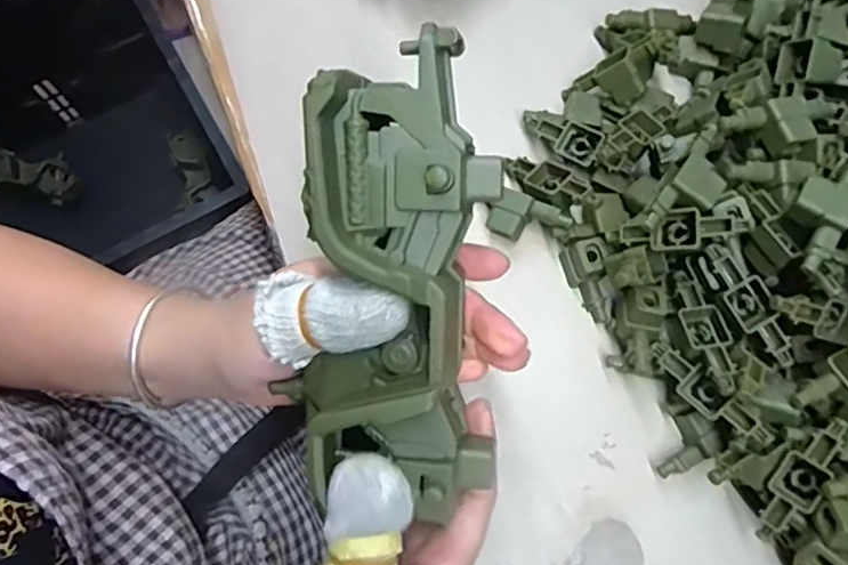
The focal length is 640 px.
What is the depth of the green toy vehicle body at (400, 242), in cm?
23.1
